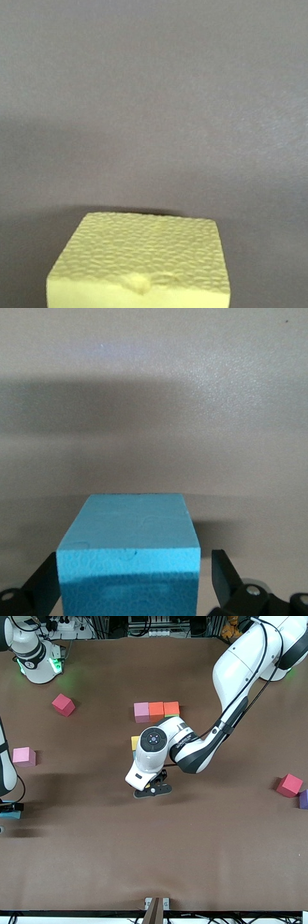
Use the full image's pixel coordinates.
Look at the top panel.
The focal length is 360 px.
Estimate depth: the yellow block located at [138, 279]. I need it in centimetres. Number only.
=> 11.7
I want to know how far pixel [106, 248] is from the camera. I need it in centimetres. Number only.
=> 13.6
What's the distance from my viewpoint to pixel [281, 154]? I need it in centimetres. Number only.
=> 19.3
